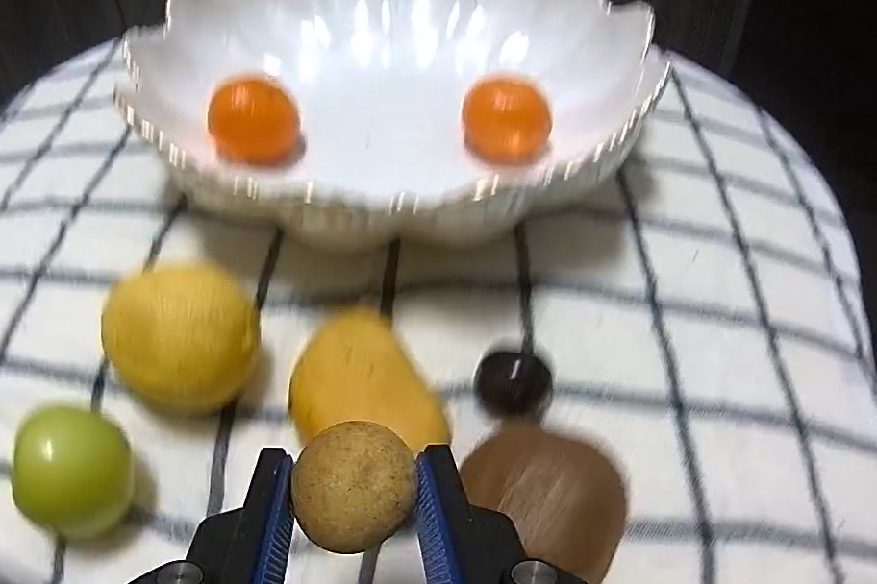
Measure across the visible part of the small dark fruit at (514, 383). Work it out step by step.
Physical span: about 2.9 cm
Opposite edges: (473, 383), (552, 383)
Span in the image = 552 - 473 = 79 px
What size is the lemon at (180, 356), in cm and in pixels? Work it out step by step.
Physical span: about 5.6 cm
Opposite edges: (180, 260), (180, 417)
Span in the image = 417 - 260 = 157 px
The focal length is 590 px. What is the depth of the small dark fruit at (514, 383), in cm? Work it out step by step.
Distance = focal length * physical span / span in the image = 590 * 2.9 / 79 = 21.7 cm
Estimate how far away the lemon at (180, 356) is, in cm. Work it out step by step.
Distance = focal length * physical span / span in the image = 590 * 5.6 / 157 = 21.0 cm
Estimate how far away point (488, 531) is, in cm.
8.5
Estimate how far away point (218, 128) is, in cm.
27.6
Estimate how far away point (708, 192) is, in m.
0.281
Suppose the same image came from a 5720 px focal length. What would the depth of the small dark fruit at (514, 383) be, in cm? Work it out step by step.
Distance = focal length * physical span / span in the image = 5720 * 2.9 / 79 = 210.0 cm
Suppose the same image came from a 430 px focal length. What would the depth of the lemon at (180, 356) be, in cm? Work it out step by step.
Distance = focal length * physical span / span in the image = 430 * 5.6 / 157 = 15.3 cm
